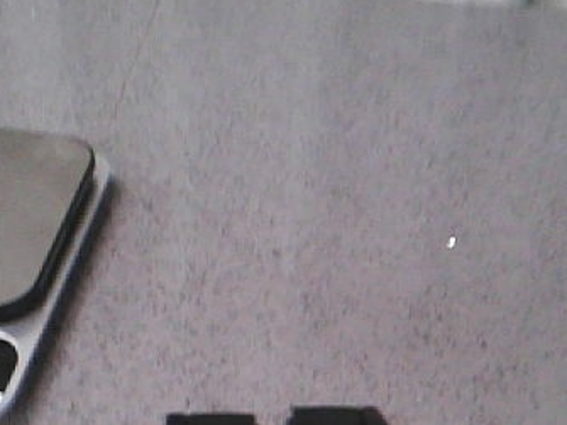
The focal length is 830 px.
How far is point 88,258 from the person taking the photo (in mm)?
470

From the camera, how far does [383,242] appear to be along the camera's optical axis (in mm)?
501

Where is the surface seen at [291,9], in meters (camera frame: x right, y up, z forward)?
(0.007, 0.175, 0.729)

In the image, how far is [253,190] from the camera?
0.529 meters

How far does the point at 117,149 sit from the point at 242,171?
8.5 cm

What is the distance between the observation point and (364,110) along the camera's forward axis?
0.610 m

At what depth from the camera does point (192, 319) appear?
0.441 meters

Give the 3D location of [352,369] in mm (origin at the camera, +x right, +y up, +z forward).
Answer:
(35, -80, 424)

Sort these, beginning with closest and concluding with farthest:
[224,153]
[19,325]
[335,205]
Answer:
[19,325] → [335,205] → [224,153]

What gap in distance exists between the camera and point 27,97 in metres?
0.590

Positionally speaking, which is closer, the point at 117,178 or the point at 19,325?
the point at 19,325

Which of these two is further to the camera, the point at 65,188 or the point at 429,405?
the point at 65,188

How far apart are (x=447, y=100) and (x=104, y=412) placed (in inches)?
14.31

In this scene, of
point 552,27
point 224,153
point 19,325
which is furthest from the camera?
point 552,27

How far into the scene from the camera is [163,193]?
520 mm

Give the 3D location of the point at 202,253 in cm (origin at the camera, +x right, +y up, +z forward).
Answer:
(-4.7, -2.4, 48.1)

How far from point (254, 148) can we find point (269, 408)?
0.215m

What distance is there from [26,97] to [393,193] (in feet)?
0.877

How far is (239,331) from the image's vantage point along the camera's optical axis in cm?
43.8

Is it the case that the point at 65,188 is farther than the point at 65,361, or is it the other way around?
the point at 65,188

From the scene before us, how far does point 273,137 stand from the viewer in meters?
0.577

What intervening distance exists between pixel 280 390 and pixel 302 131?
22.8cm

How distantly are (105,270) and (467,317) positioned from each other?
0.202 metres
